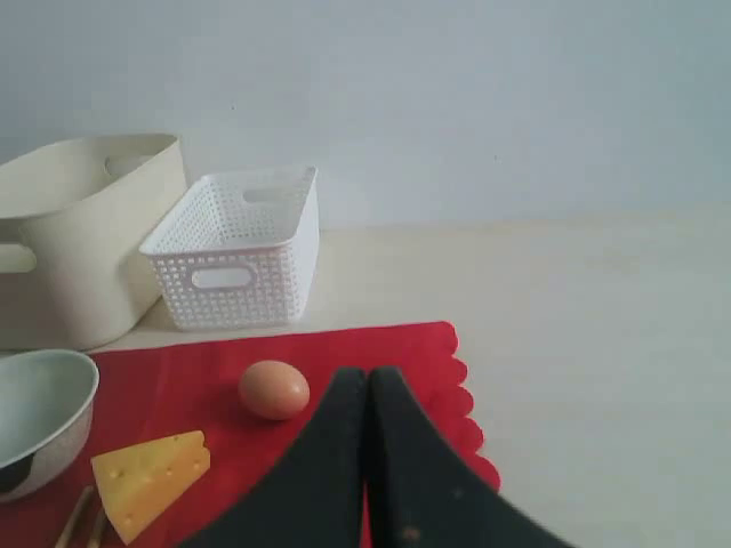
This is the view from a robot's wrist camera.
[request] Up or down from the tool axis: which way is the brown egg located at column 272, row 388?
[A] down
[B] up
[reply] [A]
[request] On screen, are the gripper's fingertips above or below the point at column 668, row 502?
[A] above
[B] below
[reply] [A]
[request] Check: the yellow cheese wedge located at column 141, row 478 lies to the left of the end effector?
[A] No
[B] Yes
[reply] [B]
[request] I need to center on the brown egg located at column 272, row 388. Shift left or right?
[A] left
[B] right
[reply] [A]
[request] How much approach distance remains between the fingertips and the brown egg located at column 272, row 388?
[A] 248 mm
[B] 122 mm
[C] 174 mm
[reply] [A]
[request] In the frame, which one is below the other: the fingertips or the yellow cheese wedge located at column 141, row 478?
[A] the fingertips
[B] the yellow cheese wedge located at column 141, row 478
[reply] [B]
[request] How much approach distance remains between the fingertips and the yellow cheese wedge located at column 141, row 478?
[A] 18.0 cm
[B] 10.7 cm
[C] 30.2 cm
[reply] [A]
